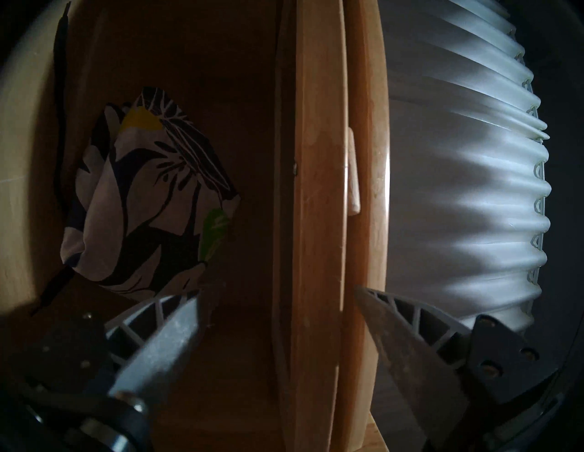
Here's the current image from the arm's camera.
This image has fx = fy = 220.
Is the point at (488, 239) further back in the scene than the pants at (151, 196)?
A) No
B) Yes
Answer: B
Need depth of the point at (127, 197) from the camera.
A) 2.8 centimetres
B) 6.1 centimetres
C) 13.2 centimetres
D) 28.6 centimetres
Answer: C
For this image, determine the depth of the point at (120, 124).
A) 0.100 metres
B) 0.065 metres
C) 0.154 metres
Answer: C
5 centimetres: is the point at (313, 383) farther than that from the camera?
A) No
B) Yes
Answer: B
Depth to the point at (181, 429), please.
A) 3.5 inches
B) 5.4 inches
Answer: B
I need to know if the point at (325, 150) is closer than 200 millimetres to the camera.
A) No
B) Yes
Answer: B
